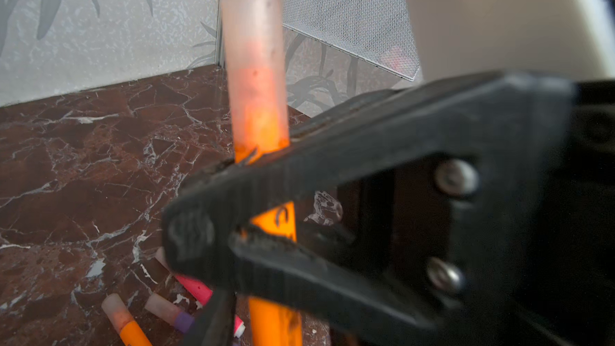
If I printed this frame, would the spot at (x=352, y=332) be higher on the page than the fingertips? No.
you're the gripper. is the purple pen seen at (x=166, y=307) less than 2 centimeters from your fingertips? No.
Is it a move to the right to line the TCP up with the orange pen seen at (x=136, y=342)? No.
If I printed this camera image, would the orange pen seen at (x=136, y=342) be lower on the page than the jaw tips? Yes.
